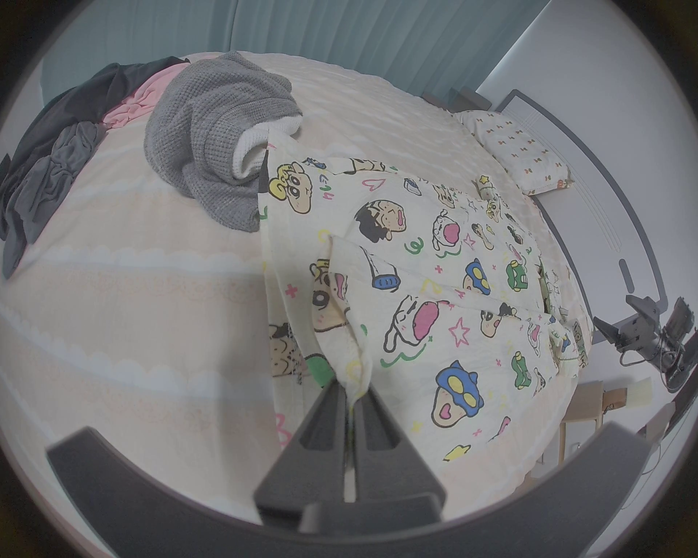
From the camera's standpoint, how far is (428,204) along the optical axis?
0.18m

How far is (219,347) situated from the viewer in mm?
94

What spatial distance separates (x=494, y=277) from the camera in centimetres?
20.6

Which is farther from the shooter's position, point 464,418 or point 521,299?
point 521,299

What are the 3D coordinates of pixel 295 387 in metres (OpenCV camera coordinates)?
(-0.029, 0.061, 0.095)

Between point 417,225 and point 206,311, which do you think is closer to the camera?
point 206,311

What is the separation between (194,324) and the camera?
9.3cm

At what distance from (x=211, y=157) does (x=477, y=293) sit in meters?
0.24

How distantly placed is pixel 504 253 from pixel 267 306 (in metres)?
0.31

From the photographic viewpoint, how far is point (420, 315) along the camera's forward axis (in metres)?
0.13

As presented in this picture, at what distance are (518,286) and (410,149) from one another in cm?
28.6

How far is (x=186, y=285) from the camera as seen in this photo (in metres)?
0.10

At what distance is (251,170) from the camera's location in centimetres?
11.6

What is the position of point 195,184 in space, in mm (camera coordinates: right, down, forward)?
(-113, -70, 106)

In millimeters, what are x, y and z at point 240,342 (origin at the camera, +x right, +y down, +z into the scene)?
(-63, 37, 100)

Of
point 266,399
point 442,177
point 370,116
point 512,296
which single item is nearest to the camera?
point 266,399

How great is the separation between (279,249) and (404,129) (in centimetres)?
41.3

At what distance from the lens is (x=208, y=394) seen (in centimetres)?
8.1

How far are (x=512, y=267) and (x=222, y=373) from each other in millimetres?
351

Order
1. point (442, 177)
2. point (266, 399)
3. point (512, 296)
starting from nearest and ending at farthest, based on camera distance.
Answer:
point (266, 399), point (512, 296), point (442, 177)

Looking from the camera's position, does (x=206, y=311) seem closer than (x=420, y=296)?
Yes

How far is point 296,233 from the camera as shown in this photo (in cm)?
11.8

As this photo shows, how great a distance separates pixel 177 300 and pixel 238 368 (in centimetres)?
5.9
